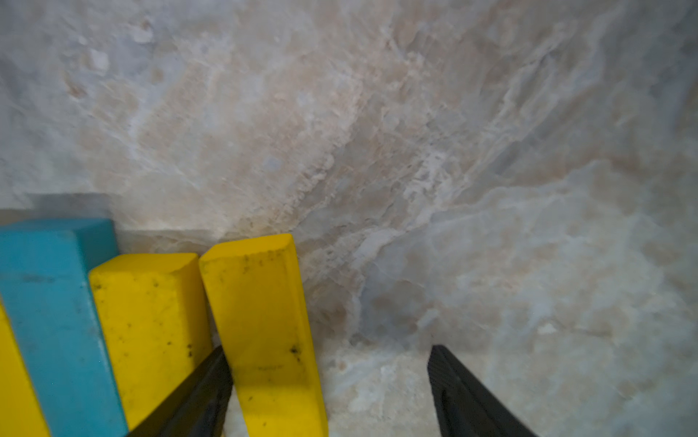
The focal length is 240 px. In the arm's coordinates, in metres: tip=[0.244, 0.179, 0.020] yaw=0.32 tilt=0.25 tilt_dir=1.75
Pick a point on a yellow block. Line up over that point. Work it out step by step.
Yellow block: at (146, 288)
Going straight down, the gripper lands at: (335, 341)
Error right in the picture ~ -0.063 m
Error up in the picture ~ 0.032 m
Picture right, in the arm's axes = (cos(yaw), sin(yaw)) = (cos(0.32), sin(0.32)) = (0.949, 0.315)
Picture up, in the arm's axes = (-sin(yaw), cos(yaw)) = (-0.315, 0.949)
Move = error right * picture right + error up * picture up = -0.063 * (0.949, 0.315) + 0.032 * (-0.315, 0.949) = (-0.070, 0.011) m
New position = tip + move = (0.244, 0.179) + (-0.070, 0.011) = (0.174, 0.190) m
Distance to move = sqrt((-0.070)**2 + 0.011**2) = 0.071 m
Lined up before moving (within 0.02 m)? 0.071 >= 0.02, so no
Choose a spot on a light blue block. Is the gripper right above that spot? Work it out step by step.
Light blue block: at (49, 251)
Going straight down, the gripper lands at: (335, 341)
Error right in the picture ~ -0.091 m
Error up in the picture ~ 0.044 m
Picture right, in the arm's axes = (cos(yaw), sin(yaw)) = (cos(0.32), sin(0.32)) = (0.949, 0.315)
Picture up, in the arm's axes = (-sin(yaw), cos(yaw)) = (-0.315, 0.949)
Move = error right * picture right + error up * picture up = -0.091 * (0.949, 0.315) + 0.044 * (-0.315, 0.949) = (-0.100, 0.013) m
New position = tip + move = (0.244, 0.179) + (-0.100, 0.013) = (0.144, 0.192) m
Distance to move = sqrt((-0.100)**2 + 0.013**2) = 0.101 m
Lined up (within 0.02 m)? 0.101 >= 0.02, so no
